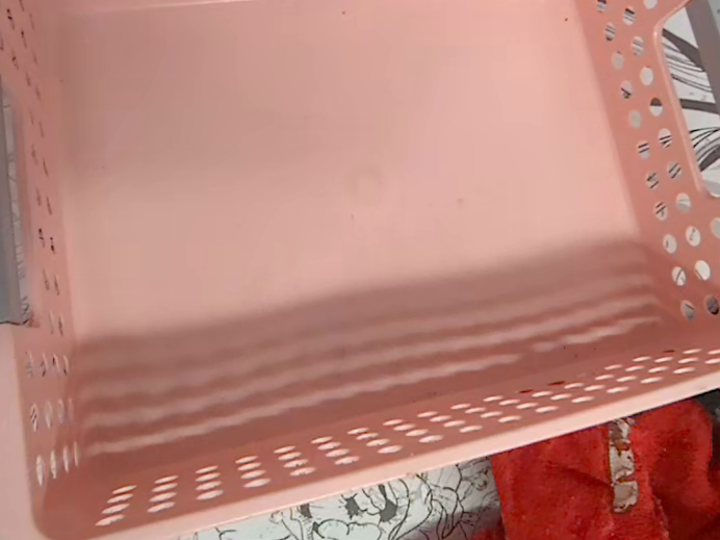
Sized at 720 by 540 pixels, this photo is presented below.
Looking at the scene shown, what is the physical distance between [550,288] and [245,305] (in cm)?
14.2

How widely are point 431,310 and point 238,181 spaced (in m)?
0.10

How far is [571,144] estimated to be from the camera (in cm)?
34.5

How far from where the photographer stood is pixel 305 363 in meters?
0.30

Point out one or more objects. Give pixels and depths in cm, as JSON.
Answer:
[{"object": "pink basket", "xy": [329, 172], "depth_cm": 31.7}]

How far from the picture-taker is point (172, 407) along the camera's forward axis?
291 millimetres

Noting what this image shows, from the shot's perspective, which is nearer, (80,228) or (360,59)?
(80,228)

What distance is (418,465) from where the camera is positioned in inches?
8.93

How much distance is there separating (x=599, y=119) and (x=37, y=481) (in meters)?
0.29

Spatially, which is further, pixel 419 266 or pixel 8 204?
pixel 419 266

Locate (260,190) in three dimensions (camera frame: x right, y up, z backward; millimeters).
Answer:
(-44, 34, -310)

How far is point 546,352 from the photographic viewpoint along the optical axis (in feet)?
1.07

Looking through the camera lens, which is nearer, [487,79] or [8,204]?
[8,204]

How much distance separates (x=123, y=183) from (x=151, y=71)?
0.05m

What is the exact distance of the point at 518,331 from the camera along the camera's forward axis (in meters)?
0.32

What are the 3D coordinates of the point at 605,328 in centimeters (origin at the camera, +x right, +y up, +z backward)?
(11.6, -2.4, -33.4)

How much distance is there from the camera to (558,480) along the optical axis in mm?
280

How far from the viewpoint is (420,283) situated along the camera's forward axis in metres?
0.32
